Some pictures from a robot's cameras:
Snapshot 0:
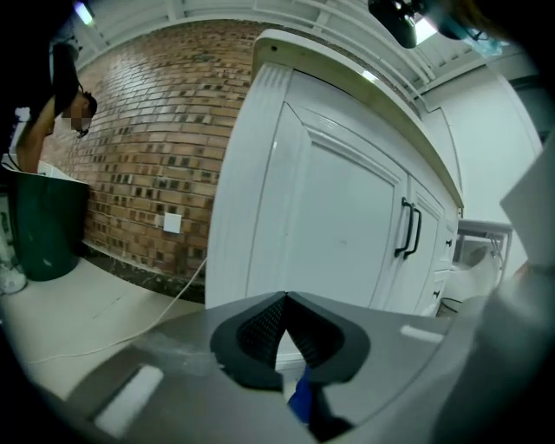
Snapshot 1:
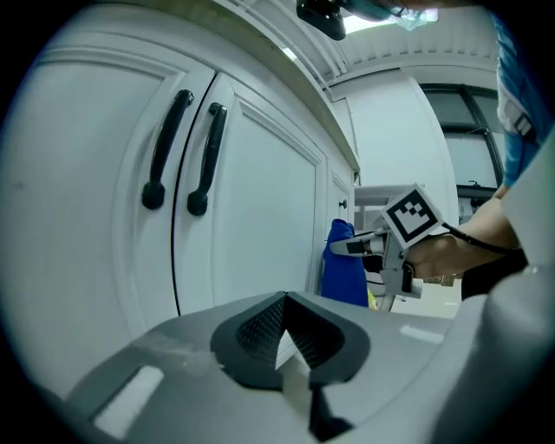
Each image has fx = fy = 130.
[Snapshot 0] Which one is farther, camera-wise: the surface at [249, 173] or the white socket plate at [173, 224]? The white socket plate at [173, 224].
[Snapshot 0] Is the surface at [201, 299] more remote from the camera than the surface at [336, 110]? Yes.
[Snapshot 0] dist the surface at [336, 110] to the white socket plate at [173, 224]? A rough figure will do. Roughly 72 cm.
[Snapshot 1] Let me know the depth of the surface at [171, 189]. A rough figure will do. Roughly 9 cm.
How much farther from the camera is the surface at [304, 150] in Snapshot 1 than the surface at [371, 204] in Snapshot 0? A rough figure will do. 5 cm.
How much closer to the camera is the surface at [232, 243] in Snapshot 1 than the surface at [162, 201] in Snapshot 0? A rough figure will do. 36 cm.
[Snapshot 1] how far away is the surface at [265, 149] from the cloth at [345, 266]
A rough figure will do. Roughly 25 cm.
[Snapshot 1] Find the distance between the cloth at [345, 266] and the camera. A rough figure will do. Roughly 24 cm.
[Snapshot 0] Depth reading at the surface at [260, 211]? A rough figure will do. Roughly 15 cm.
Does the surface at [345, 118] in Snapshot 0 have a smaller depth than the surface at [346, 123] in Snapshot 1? Yes.
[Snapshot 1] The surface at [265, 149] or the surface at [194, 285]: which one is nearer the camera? The surface at [194, 285].
